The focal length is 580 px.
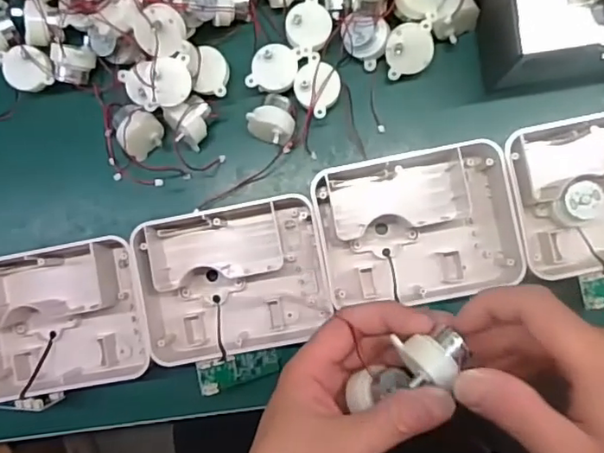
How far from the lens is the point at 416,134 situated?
0.42 m

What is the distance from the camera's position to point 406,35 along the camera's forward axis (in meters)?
0.39

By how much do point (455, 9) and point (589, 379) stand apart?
0.25 m

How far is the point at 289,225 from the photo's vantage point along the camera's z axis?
0.42m

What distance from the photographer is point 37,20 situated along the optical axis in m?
0.41

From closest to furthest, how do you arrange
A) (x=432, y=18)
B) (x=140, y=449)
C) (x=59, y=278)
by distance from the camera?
(x=432, y=18)
(x=59, y=278)
(x=140, y=449)

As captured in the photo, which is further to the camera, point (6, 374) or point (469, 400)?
point (6, 374)

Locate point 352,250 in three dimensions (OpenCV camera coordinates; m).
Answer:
(0.036, 0.017, 0.414)

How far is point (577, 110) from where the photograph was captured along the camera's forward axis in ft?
1.37

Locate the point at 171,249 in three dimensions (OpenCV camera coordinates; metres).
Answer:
(-0.095, 0.017, 0.418)

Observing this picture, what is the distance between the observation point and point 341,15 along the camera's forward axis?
0.40 meters

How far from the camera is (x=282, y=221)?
41.7 centimetres

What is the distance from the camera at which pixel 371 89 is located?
1.381 feet

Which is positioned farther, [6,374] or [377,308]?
[6,374]

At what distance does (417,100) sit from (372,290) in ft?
0.47

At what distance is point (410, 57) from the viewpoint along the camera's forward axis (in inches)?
15.56

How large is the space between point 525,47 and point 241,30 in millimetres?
202

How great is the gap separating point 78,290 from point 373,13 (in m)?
0.29

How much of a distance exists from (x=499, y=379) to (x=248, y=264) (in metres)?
0.21

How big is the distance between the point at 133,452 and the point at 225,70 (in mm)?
1103

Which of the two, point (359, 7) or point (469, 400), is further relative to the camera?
point (359, 7)

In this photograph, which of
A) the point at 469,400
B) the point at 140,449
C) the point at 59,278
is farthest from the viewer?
the point at 140,449

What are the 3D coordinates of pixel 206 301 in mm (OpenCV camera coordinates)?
(-70, 55, 418)
